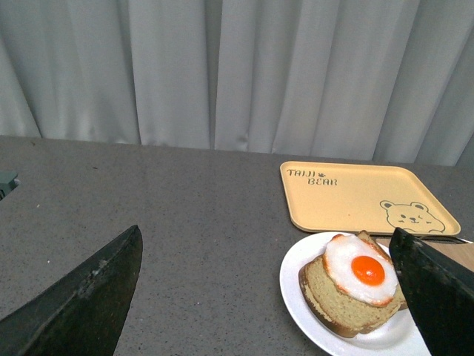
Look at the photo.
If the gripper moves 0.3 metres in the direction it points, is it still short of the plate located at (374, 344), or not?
No
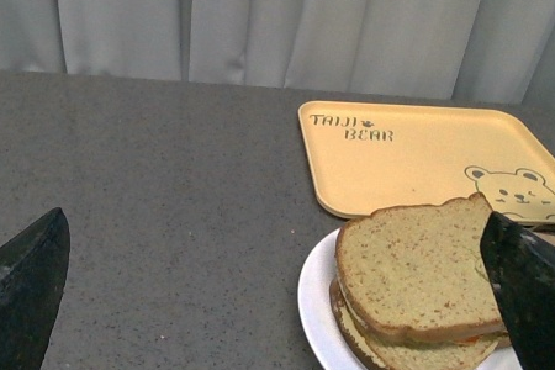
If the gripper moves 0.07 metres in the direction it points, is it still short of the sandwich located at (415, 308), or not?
Yes
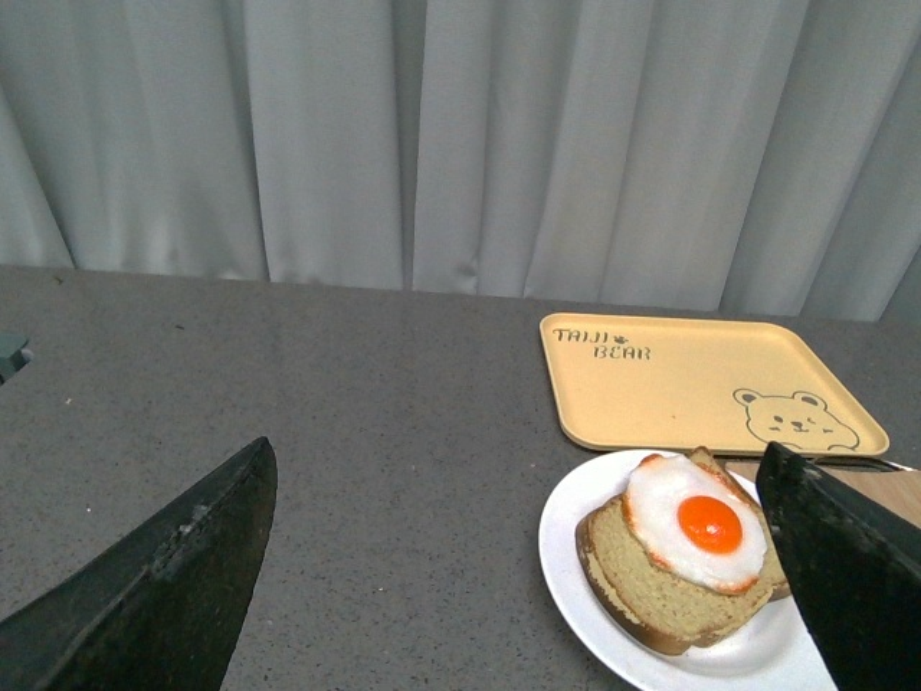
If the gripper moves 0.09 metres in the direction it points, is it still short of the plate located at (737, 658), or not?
Yes
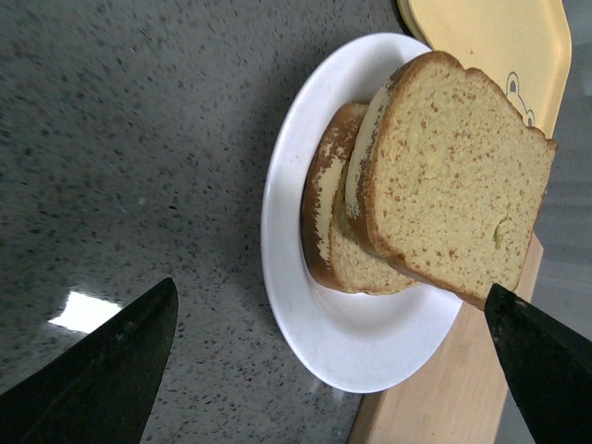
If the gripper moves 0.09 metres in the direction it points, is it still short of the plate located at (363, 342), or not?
No
